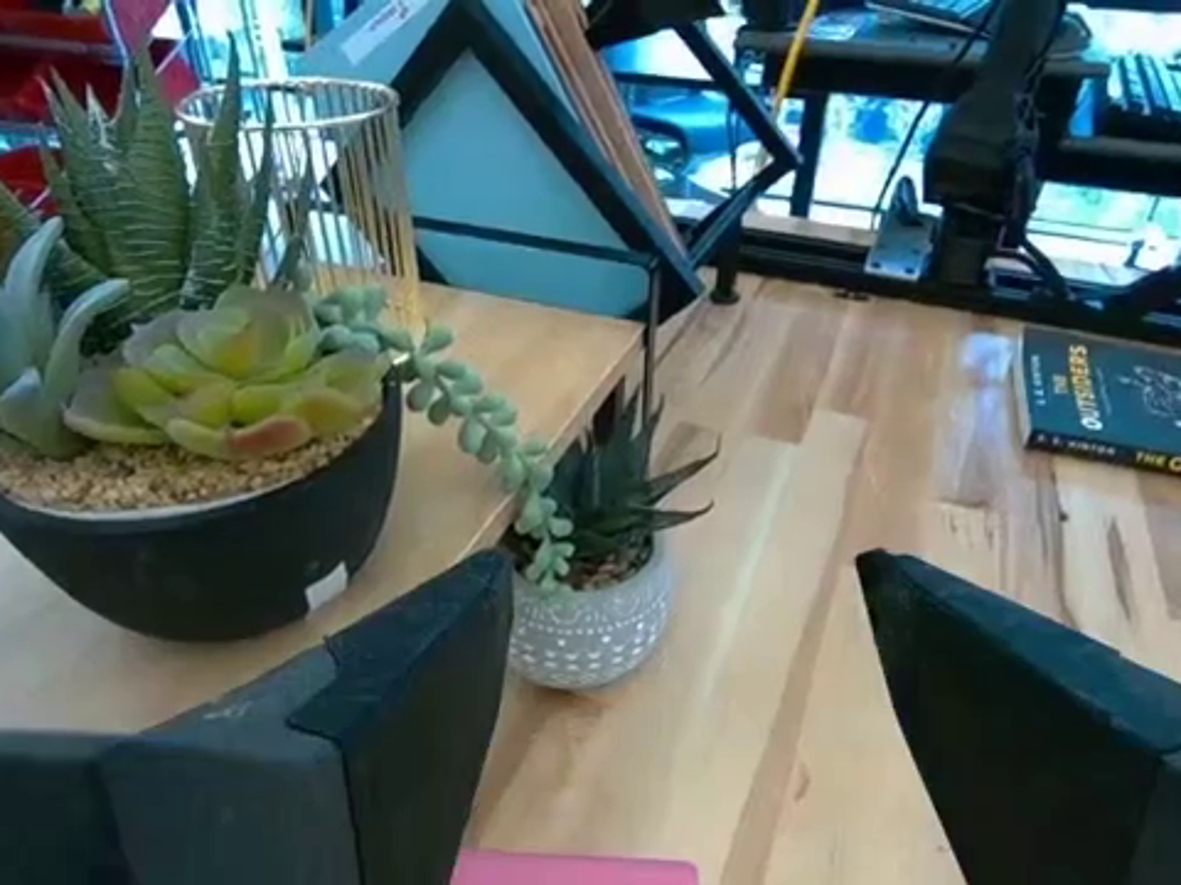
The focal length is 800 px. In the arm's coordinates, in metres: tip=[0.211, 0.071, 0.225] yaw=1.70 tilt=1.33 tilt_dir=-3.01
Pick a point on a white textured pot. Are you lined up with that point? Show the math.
White textured pot: at (586, 635)
Going straight down, the gripper lands: below the picture
Gap right in the picture ≈ -0.032 m
Gap up in the picture ≈ 0.176 m
Picture right, in the arm's axes = (cos(yaw), sin(yaw)) = (cos(1.70), sin(1.70)) = (-0.129, 0.992)
Picture up, in the arm's axes = (-sin(yaw), cos(yaw)) = (-0.992, -0.129)
Move = gap right × picture right + gap up × picture up = -0.032 × (-0.129, 0.992) + 0.176 × (-0.992, -0.129) = (-0.170, -0.054) m
New position = tip + move = (0.211, 0.071) + (-0.170, -0.054) = (0.041, 0.017) m
Length of the move = √((-0.170)² + (-0.054)²) = 0.178 m
Lined up (within 0.02 m)? 0.178 ≥ 0.02, so no
